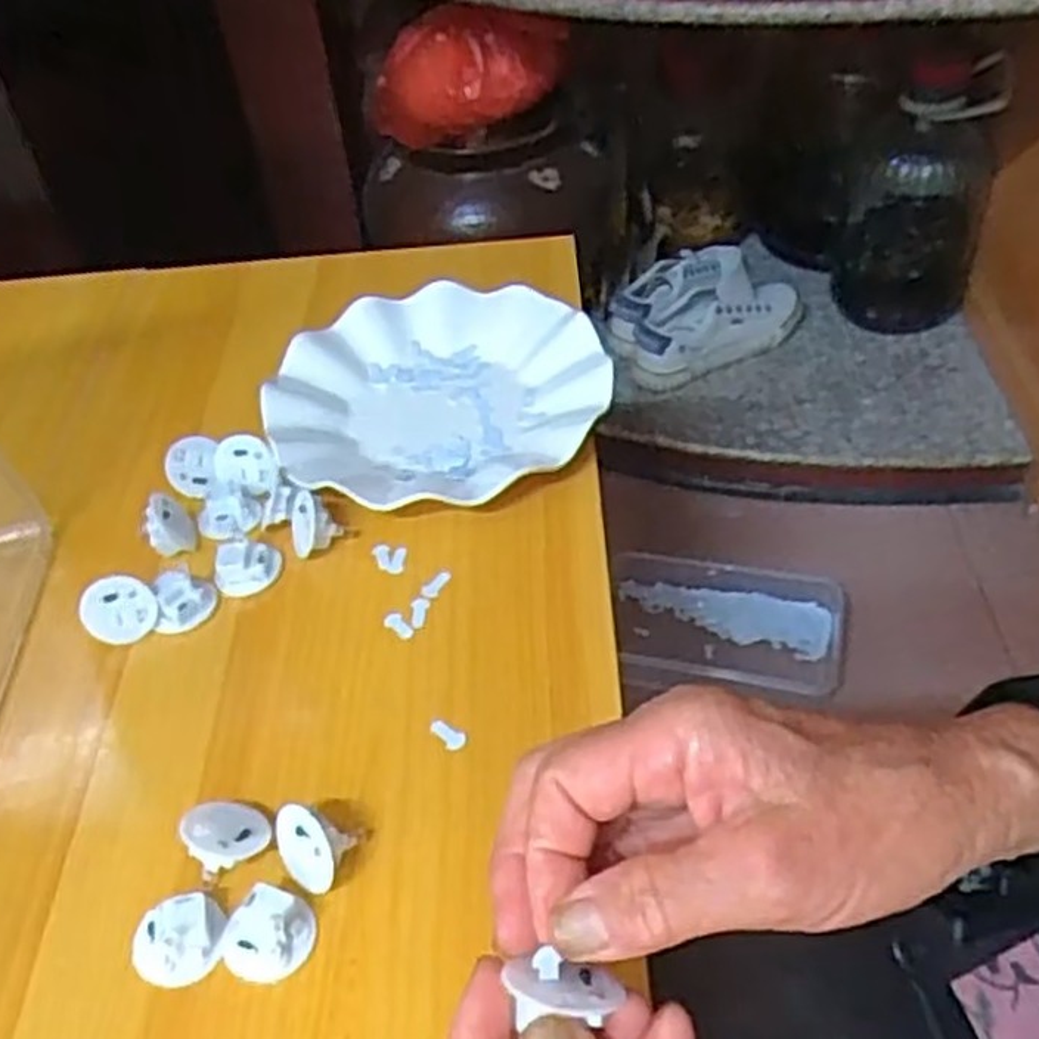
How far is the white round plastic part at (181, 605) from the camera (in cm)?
49.1
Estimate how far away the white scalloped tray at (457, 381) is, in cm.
57.5
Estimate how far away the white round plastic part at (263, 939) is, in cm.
37.2
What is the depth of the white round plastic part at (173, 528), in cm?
52.0
